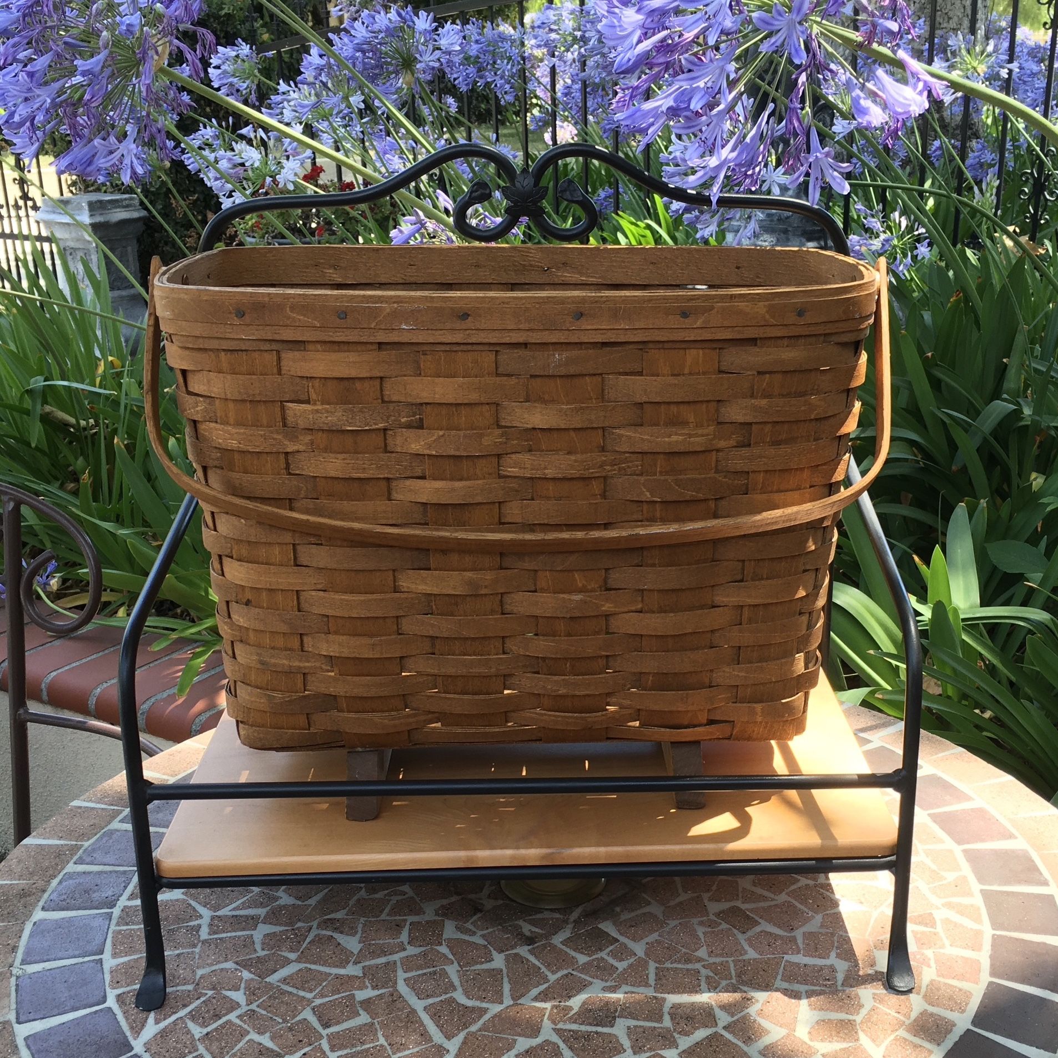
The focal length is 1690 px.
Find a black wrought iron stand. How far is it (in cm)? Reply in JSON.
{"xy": [201, 791], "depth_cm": 99.5}
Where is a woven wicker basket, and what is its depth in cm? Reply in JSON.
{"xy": [520, 483], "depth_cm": 94.8}
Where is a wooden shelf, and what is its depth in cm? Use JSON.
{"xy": [533, 814], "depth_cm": 106.2}
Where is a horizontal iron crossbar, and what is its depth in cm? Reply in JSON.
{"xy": [528, 786], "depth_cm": 99.6}
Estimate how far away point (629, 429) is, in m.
0.939
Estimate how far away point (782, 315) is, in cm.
92.5
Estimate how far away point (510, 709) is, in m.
1.004
